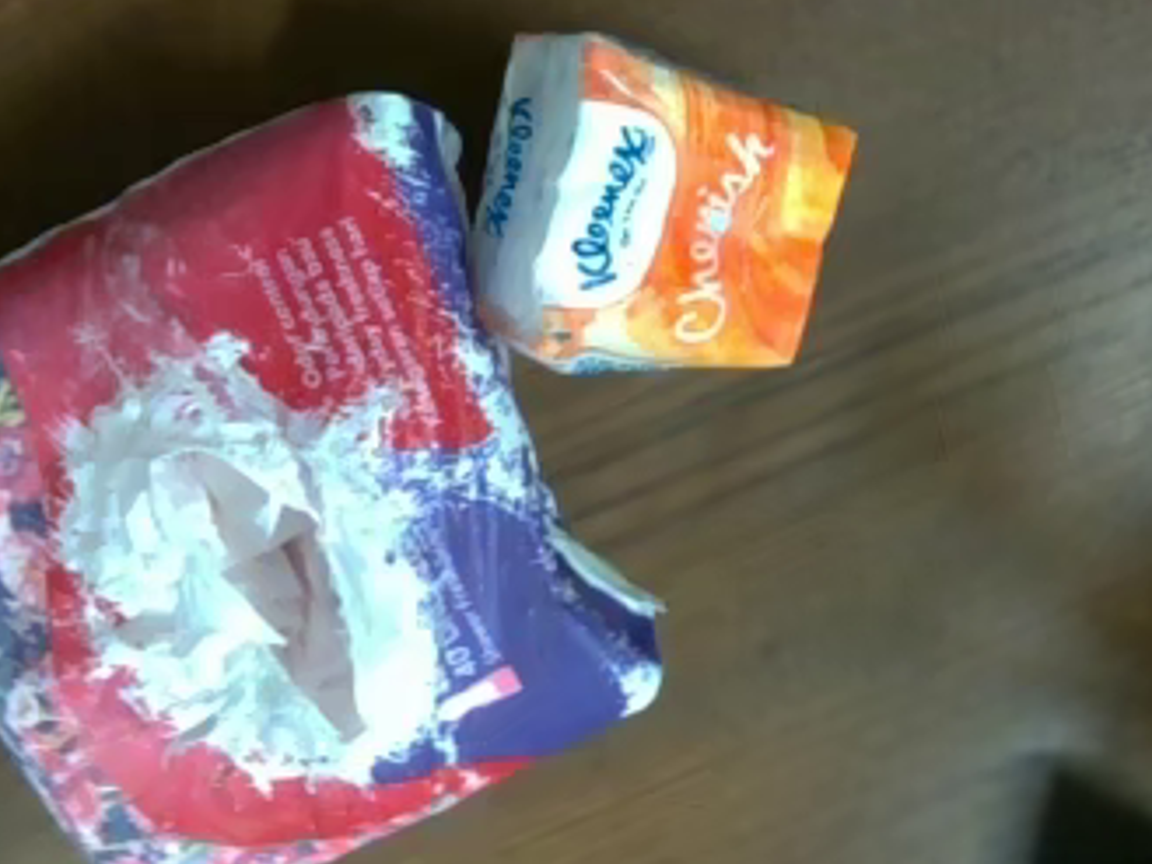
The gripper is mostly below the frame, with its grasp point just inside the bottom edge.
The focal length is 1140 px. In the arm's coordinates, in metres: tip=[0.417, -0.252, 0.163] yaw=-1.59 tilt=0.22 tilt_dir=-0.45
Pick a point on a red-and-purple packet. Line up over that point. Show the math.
Red-and-purple packet: at (246, 543)
Going straight down, the gripper lands at: (430, 462)
Error right in the image: about -0.032 m
Error up in the image: about -0.014 m
Image right, in the arm's axes = (cos(yaw), sin(yaw)) = (cos(-1.59), sin(-1.59)) = (-0.019, -1.000)
Image up, in the arm's axes = (-sin(yaw), cos(yaw)) = (1.000, -0.019)
Move = error right * image right + error up * image up = -0.032 * (-0.019, -1.000) + (-0.014) * (1.000, -0.019) = (-0.013, 0.032) m
New position = tip + move = (0.417, -0.252) + (-0.013, 0.032) = (0.404, -0.220) m
Distance to move = sqrt((-0.013)^2 + 0.032^2) = 0.035 m
Lined up before moving (within 0.02 m)? 0.035 >= 0.02, so no
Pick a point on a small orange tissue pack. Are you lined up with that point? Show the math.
Small orange tissue pack: at (660, 208)
Going straight down, the gripper lands at: (430, 462)
Error right in the image: about 0.041 m
Error up in the image: about 0.042 m
Image right, in the arm's axes = (cos(yaw), sin(yaw)) = (cos(-1.59), sin(-1.59)) = (-0.019, -1.000)
Image up, in the arm's axes = (-sin(yaw), cos(yaw)) = (1.000, -0.019)
Move = error right * image right + error up * image up = 0.041 * (-0.019, -1.000) + 0.042 * (1.000, -0.019) = (0.041, -0.042) m
New position = tip + move = (0.417, -0.252) + (0.041, -0.042) = (0.458, -0.294) m
Distance to move = sqrt(0.041^2 + (-0.042)^2) = 0.059 m
Lined up (within 0.02 m)? 0.059 >= 0.02, so no
